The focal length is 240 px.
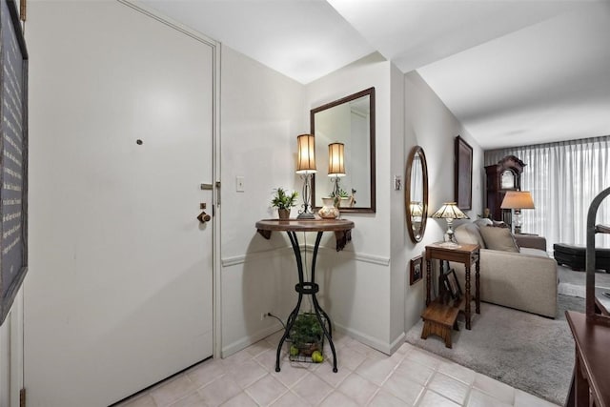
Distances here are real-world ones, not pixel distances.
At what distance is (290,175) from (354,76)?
1.01 metres

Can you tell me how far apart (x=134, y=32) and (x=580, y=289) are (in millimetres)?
4929

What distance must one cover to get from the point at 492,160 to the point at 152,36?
21.9 ft

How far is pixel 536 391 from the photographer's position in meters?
1.43

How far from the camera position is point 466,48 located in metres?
1.66

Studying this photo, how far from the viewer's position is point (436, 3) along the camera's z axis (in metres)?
1.31

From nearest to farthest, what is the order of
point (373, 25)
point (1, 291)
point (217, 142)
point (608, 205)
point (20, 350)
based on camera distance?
point (1, 291) < point (20, 350) < point (373, 25) < point (217, 142) < point (608, 205)

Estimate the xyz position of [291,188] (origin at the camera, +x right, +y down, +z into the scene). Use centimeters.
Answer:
(-13, -14, 231)

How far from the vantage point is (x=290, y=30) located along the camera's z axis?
170 centimetres

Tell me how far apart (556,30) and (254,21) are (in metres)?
2.15

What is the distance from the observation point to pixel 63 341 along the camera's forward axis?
48.2 inches

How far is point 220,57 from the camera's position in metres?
1.81

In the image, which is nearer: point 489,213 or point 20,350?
point 20,350

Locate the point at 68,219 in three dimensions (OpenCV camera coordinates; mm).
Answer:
(-1203, 82, 1235)

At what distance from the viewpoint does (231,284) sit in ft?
6.10

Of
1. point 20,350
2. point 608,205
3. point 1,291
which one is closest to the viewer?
point 1,291

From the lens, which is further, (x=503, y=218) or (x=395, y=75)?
(x=503, y=218)

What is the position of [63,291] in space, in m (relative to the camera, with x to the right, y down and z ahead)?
(-1.22, 0.44, 1.22)

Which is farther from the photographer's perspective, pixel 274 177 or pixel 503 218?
pixel 503 218

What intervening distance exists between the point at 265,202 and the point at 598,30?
2.75 m

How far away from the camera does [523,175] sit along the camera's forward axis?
5227mm

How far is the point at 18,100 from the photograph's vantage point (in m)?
0.79

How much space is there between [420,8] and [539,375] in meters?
2.36
